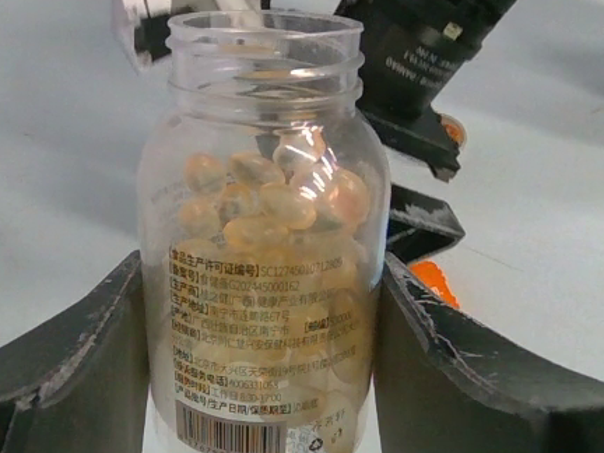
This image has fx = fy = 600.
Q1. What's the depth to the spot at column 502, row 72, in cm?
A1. 46.7 cm

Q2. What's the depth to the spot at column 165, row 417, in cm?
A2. 12.2 cm

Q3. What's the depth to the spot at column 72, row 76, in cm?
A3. 48.9 cm

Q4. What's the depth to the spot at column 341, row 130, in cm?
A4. 10.6 cm

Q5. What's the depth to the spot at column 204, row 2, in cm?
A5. 20.9 cm

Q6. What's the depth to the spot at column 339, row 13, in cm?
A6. 24.9 cm

